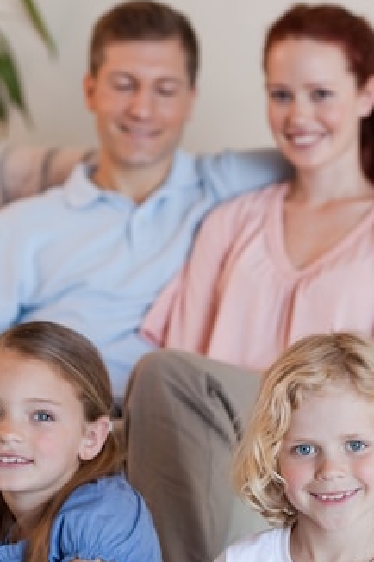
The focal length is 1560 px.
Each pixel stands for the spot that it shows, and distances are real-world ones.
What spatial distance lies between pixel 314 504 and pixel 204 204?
121cm

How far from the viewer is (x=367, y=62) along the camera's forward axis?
8.42ft

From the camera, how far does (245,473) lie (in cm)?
162

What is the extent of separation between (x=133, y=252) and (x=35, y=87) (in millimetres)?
1281

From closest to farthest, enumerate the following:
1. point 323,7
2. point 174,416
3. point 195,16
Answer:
point 174,416 → point 323,7 → point 195,16

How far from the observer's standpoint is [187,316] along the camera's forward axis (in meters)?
2.58

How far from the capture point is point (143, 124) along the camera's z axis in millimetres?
2679

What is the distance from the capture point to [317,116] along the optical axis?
2.52 metres

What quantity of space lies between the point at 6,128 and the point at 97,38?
116 centimetres

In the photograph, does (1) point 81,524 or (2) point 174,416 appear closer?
(1) point 81,524

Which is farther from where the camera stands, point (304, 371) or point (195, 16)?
point (195, 16)

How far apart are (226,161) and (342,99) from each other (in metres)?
0.30

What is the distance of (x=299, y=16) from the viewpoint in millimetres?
2570

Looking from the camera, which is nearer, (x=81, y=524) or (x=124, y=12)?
(x=81, y=524)

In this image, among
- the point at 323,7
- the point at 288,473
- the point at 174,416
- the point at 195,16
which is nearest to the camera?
the point at 288,473

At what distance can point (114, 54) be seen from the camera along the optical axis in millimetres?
2726

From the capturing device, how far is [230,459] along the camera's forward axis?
2063 mm

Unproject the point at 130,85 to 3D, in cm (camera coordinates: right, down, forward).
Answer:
(-10, -33, 271)

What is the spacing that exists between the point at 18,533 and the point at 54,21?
2.19 m

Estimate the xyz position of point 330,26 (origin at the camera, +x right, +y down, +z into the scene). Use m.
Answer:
(0.23, -0.41, 2.55)

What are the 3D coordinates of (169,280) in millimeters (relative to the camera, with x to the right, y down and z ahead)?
(-29, -1, 2656)

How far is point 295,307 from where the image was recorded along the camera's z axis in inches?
96.9

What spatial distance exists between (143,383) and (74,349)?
0.96 ft
